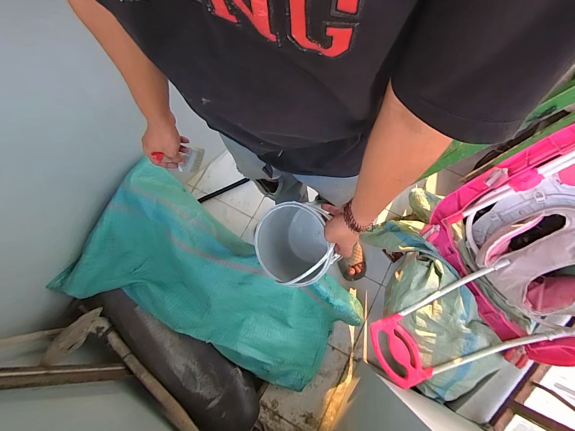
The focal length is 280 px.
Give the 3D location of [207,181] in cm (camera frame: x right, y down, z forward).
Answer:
(-35.6, -15.2, 123.6)

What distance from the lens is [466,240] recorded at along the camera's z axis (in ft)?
2.985

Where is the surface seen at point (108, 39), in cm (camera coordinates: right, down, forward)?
(-22.9, -22.5, 35.2)

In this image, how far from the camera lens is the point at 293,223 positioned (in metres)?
0.763

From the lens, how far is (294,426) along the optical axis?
1.029 metres

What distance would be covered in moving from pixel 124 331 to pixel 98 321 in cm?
9.4

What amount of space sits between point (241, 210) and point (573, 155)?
1051 mm

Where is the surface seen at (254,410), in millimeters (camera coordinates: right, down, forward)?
(-108, 645, 912)

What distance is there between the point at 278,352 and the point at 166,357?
0.368 metres

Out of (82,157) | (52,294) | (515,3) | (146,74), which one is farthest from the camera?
(52,294)

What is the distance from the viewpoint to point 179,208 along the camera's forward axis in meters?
0.854

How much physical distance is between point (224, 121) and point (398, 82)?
0.177 metres

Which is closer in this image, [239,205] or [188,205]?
[188,205]

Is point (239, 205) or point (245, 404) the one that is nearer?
point (245, 404)

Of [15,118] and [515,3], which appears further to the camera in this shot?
[15,118]

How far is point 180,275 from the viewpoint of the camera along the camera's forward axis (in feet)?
2.794

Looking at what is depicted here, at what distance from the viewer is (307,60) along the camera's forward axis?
191mm

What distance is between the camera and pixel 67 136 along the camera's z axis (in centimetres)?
69.3

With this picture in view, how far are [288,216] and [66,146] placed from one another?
574 millimetres

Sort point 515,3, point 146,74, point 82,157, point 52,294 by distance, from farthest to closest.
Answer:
point 52,294
point 82,157
point 146,74
point 515,3

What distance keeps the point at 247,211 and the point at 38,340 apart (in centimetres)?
79.0

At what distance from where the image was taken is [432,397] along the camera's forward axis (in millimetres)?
952

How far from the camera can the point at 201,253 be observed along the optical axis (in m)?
0.804
